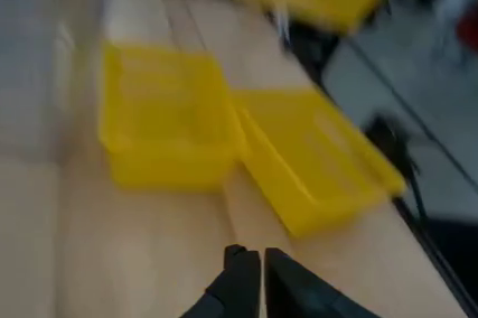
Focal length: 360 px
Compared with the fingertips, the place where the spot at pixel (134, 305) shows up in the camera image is lower.
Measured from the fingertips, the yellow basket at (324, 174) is 12.2 inches away.
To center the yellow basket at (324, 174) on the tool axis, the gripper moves 3.5 inches to the right and 1.9 inches down.
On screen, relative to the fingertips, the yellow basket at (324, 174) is higher.
